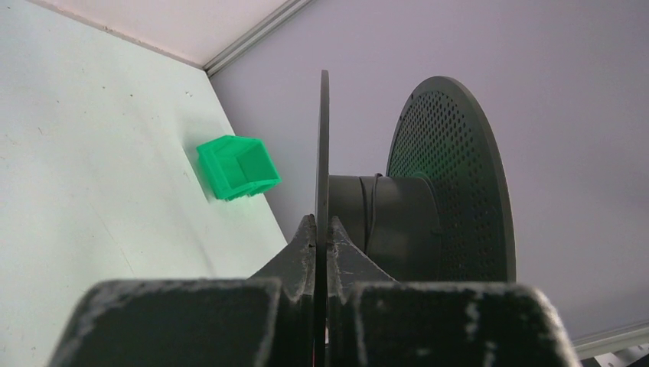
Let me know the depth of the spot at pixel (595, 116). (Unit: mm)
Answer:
695 mm
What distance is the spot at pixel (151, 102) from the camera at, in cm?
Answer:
65.2 cm
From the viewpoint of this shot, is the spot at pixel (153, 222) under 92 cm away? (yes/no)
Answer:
yes
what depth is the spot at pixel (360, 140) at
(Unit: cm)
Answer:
84.6 cm
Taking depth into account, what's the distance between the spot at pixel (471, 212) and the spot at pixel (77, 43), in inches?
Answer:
27.2 in
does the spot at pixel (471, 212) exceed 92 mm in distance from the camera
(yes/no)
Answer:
yes
